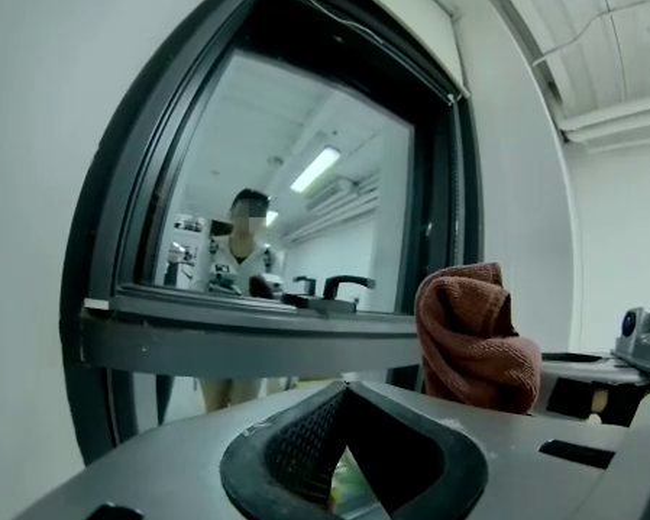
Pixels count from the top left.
What depth would a depth sensor at the camera report for point 316,456? Report lengths in millimeters.
74 mm

Depth reading at point 329,338? Report lengths in millimeters.
338 mm

closest to cam between point 336,105 and point 453,112?
point 453,112

So how far away from us is point 488,213 in this picture? Report lengths in millimeters.
505 mm

Give the depth of point 497,390 relative to the camera. Report lengths in millimeters.
74 mm

Would you say point 290,377 sits under 690 mm away from the camera?
yes

Any idea how far point 290,377 is from point 497,390? Report lengths in millimeters.
295 mm

